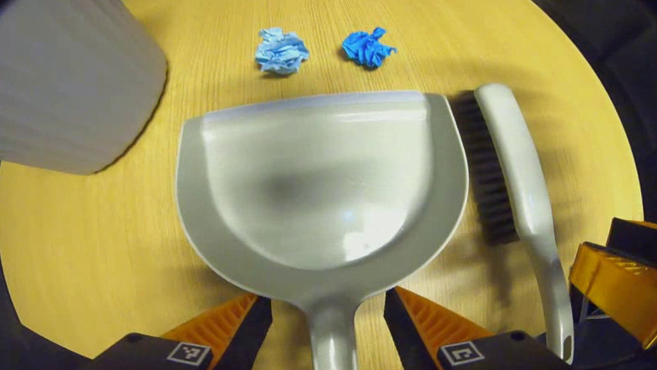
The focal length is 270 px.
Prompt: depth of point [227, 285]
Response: 17.8 cm

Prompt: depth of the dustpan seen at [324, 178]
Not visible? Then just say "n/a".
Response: 18.2 cm

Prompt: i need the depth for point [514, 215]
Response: 14.6 cm

